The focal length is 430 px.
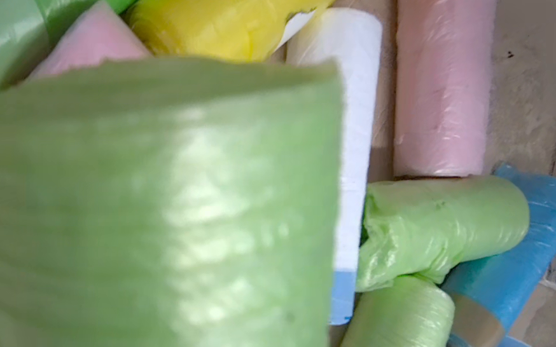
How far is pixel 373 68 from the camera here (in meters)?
0.235

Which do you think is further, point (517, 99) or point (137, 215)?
point (517, 99)

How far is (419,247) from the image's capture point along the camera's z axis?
242mm

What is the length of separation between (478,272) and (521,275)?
32 millimetres

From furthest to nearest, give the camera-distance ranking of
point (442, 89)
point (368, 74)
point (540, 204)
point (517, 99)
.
point (517, 99), point (540, 204), point (442, 89), point (368, 74)

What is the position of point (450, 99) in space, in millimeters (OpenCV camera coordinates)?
(93, -37, 277)

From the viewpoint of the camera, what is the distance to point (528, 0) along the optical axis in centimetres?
40.6

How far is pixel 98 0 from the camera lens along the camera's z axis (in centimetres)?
15.1

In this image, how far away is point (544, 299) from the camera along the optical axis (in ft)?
1.389

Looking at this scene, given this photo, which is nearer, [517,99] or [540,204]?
[540,204]

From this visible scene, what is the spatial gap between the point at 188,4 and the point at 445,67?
0.166m

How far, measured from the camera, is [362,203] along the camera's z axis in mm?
233

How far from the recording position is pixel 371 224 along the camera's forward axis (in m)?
0.228

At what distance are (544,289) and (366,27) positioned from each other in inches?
12.28

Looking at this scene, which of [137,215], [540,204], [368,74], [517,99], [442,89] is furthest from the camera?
[517,99]

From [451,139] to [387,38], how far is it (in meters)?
0.070

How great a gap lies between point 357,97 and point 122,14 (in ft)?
0.386

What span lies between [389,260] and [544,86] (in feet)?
0.884

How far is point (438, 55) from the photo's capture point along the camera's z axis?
10.98 inches

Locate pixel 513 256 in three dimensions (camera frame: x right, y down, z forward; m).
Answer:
(0.148, 0.054, 0.317)

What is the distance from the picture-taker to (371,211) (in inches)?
9.15

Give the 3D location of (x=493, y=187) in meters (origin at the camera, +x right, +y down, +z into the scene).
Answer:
(0.123, 0.010, 0.293)
